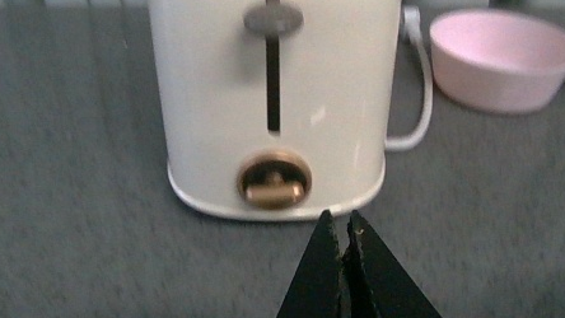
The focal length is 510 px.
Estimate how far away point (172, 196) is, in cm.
32.2
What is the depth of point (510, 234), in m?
0.29
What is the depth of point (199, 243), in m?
0.29
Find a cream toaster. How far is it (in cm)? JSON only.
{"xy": [275, 9], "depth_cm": 20.0}
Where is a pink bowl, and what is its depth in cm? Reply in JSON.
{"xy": [518, 56], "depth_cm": 46.3}
